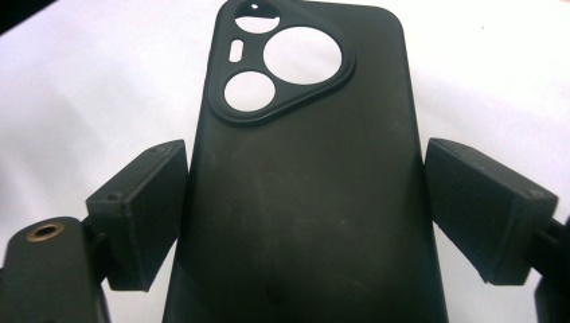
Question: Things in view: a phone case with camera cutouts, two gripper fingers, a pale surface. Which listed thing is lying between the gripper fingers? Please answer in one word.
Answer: Case

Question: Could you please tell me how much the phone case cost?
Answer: Sorry, the photo can't show that.

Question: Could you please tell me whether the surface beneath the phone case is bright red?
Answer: No, it's whitish.

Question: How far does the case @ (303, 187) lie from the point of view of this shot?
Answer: about 89 mm

